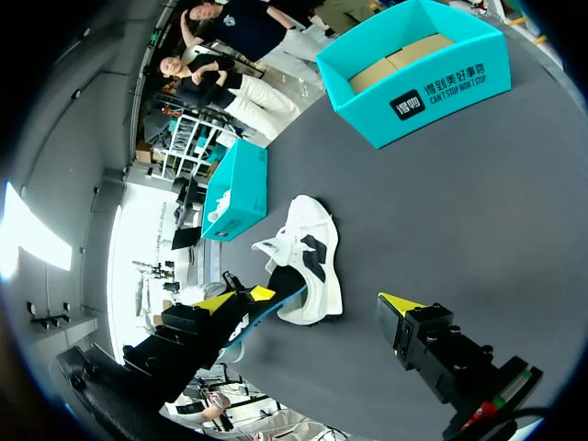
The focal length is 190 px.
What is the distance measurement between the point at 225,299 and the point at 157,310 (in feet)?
15.66

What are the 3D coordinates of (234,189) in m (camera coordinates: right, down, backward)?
(-0.237, -0.117, -0.581)

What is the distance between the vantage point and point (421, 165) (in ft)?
0.96

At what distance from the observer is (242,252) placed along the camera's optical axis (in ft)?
2.44

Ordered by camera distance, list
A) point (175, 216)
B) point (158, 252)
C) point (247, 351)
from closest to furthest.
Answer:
point (247, 351) → point (158, 252) → point (175, 216)

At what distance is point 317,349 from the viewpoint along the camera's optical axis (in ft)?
1.28

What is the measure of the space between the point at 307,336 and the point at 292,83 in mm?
3437

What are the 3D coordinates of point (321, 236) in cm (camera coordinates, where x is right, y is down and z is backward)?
(2.6, 2.1, -39.6)

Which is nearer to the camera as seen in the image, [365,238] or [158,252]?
[365,238]

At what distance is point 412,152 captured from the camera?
308 mm

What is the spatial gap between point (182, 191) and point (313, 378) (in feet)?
13.46

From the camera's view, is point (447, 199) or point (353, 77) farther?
point (353, 77)

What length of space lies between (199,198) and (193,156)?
1.02 metres

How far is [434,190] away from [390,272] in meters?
0.16

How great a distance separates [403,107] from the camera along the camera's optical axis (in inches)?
9.97

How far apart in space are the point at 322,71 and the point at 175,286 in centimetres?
411.9

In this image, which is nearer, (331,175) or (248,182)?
(331,175)

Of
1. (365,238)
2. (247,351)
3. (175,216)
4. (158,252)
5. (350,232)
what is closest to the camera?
(365,238)

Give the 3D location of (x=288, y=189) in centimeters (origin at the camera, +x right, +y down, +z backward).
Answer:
(-6.2, -11.1, -57.8)

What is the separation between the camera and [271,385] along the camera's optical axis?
1.599 feet

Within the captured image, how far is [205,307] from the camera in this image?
7.8 centimetres

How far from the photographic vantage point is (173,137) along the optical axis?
268.4cm

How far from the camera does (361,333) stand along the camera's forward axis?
323 mm
